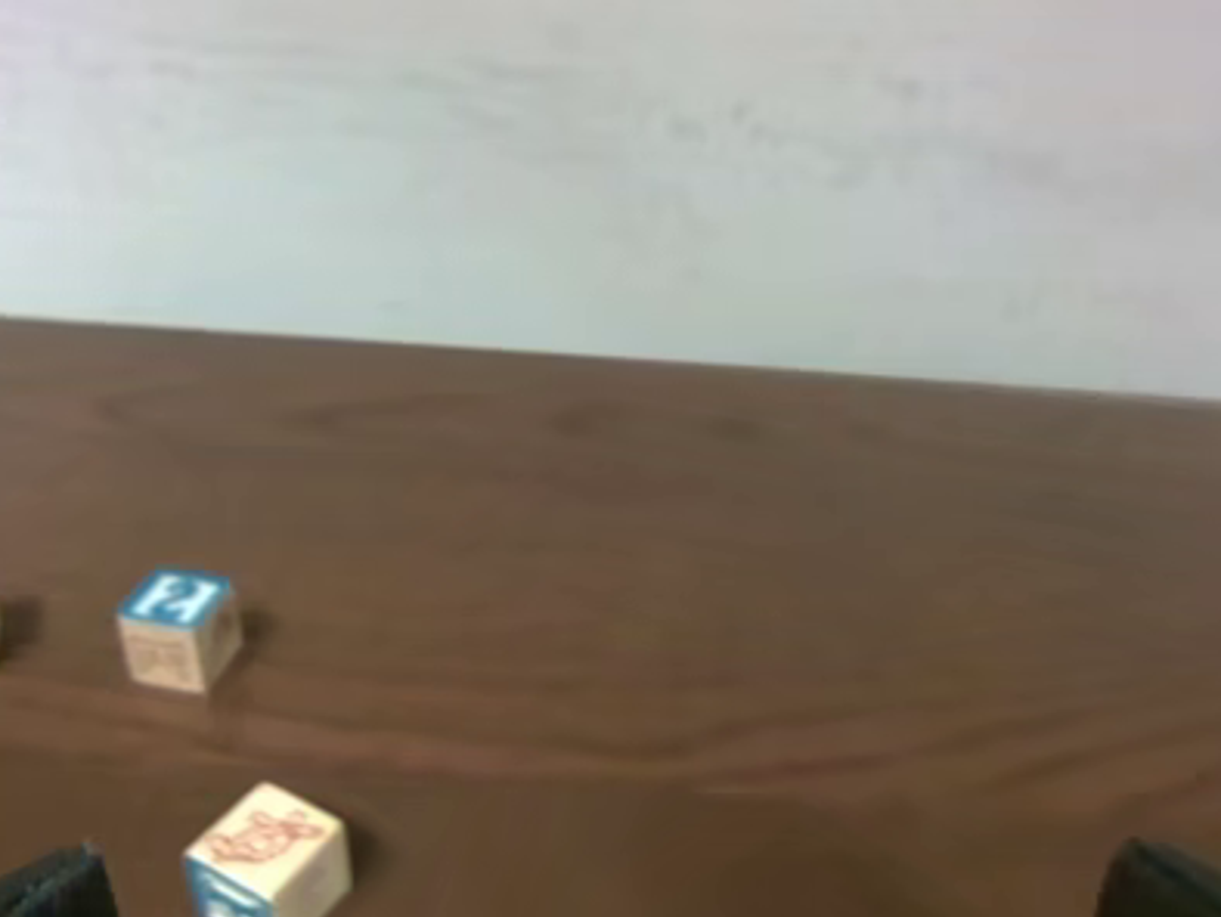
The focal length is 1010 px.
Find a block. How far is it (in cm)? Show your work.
Pixel: (268, 862)
Opposite edges: (217, 822), (321, 915)
Span in the image = √((321 - 217)² + (915 - 822)²) = 140 px
Physical span ≈ 3.8 cm
Depth = focal length · physical span / span in the image = 1010 · 3.8 / 140 = 27.4 cm
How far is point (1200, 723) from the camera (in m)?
0.376
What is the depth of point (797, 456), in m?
0.526
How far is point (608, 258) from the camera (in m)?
0.605
